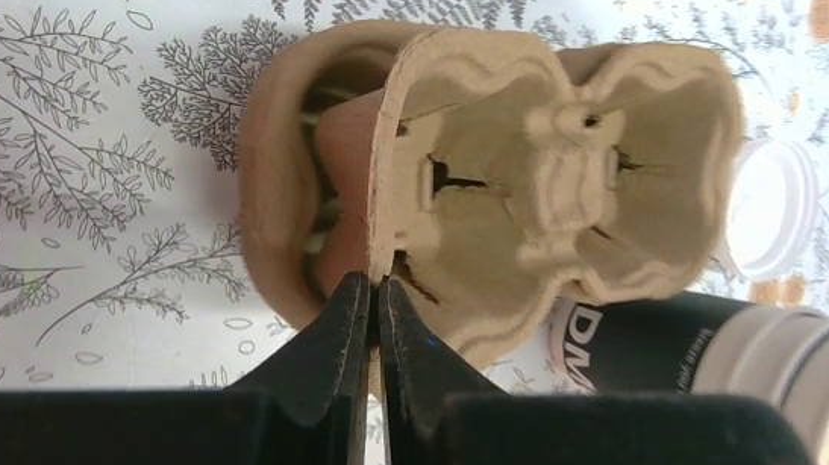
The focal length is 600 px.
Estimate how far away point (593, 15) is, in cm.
31.0
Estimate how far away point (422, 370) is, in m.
0.09
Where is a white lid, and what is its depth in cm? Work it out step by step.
Location: (772, 217)
Endpoints: (756, 278), (787, 141)
Size in the image = sqrt((787 - 756)^2 + (278 - 141)^2) = 140 px
True size: about 9.6 cm
Distance from the camera = focal length * true size / size in the image = 600 * 9.6 / 140 = 41.1 cm
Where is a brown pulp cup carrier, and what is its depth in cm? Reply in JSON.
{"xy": [508, 174], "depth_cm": 21.4}
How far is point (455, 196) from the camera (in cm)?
22.1
